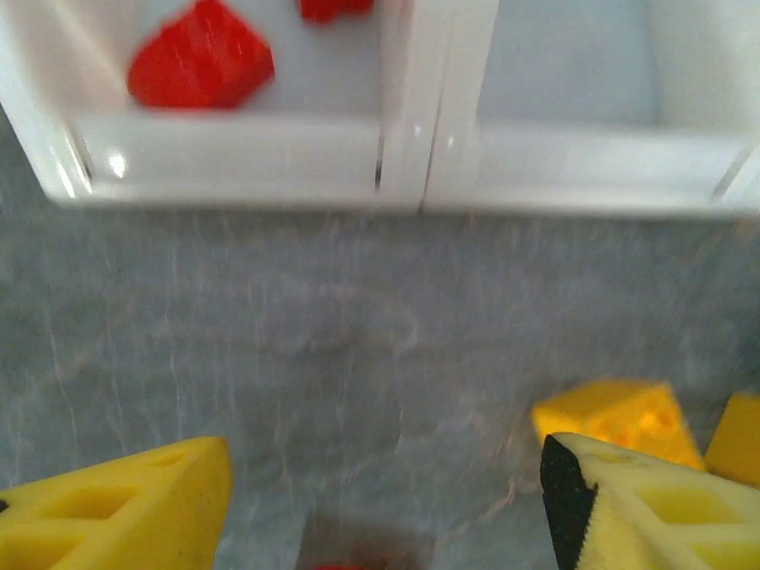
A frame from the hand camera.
Q: To drag the red brick seen at x=200, y=59 toward the centre of the photo, which way should it be pulled, left or right?
A: right
Q: As the camera sees it, are both 'the gripper isn't left of the yellow brick seen at x=612, y=422' and 'the yellow brick seen at x=612, y=422 isn't right of the gripper' true?
A: no
Q: Taking x as the pixel column, increasing rightward, which object would argmax over x return: the yellow brick seen at x=612, y=422 or the red brick seen at x=200, y=59?
A: the yellow brick
Q: In the picture, is moving to the tray seen at x=238, y=160 from the centre a move towards or away from the left edge?
A: towards
Q: Suppose a toy car drives from the tray seen at x=238, y=160 straight to the photo's left side. Does it have to cross the middle of the photo?
A: no
